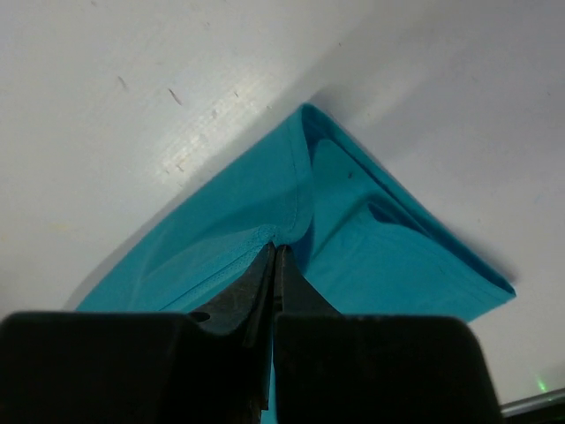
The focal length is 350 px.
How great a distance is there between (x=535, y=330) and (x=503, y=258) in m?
0.07

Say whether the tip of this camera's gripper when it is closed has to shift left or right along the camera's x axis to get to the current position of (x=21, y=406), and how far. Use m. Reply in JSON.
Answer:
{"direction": "left", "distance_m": 0.017}

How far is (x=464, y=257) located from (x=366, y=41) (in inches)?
6.23

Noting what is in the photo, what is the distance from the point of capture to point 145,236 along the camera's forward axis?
28.7 cm

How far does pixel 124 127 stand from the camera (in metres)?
0.24

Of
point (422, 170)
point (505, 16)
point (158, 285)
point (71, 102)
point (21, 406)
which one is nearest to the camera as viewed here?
point (21, 406)

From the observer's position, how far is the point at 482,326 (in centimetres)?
27.0

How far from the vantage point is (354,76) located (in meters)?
0.20

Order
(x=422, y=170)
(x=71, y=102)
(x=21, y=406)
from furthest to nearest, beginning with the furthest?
1. (x=71, y=102)
2. (x=422, y=170)
3. (x=21, y=406)

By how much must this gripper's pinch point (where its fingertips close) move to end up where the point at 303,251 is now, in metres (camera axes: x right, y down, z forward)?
(0.015, 0.011, 0.098)

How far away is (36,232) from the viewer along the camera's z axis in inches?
12.08

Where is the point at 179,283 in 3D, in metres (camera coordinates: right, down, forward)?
(-0.083, 0.055, 0.261)

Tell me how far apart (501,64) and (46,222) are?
358 mm

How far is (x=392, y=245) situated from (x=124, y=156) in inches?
8.04

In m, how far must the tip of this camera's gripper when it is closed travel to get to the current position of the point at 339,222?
0.10

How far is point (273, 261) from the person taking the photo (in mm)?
121

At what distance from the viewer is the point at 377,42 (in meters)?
0.19

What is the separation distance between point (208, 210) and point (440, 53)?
17.9 cm

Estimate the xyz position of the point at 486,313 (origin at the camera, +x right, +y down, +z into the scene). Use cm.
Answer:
(15.1, 7.9, 26.3)

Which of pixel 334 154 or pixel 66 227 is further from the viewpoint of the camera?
pixel 66 227

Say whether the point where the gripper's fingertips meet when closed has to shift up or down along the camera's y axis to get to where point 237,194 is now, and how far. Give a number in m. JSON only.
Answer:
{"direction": "up", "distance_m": 0.029}

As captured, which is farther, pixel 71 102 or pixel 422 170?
pixel 71 102

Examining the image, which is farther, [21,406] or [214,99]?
[214,99]

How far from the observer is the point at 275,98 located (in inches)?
8.51

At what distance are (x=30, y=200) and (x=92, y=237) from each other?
0.193ft

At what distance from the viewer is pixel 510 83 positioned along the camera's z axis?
7.47 inches

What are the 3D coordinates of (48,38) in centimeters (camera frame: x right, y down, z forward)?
(-15.7, -11.2, 22.3)
